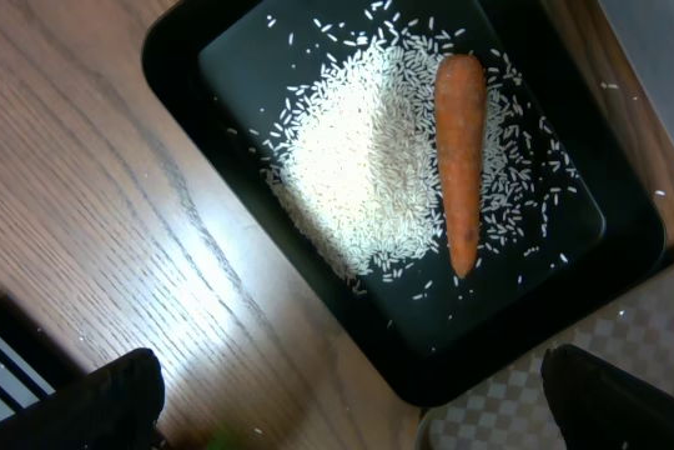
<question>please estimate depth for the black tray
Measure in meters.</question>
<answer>0.237 meters.</answer>
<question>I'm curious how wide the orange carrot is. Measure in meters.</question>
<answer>0.024 meters.</answer>
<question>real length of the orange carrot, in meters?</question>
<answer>0.135 meters.</answer>
